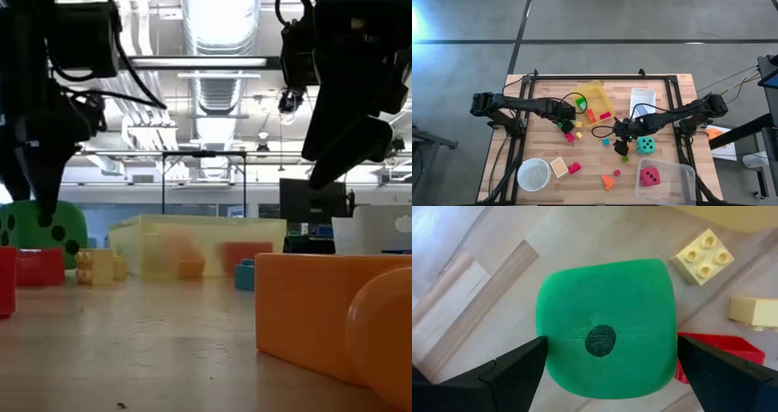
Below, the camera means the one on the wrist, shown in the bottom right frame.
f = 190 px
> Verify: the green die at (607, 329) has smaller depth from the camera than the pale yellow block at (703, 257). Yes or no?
Yes.
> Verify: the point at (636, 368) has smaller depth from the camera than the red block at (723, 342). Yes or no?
Yes.
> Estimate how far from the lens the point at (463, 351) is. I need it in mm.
209 millimetres from the camera.
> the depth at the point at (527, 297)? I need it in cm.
19 centimetres, roughly.
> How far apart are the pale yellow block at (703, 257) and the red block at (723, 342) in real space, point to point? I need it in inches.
It comes to 3 inches.
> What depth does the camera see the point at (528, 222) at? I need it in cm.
Its depth is about 18 centimetres.
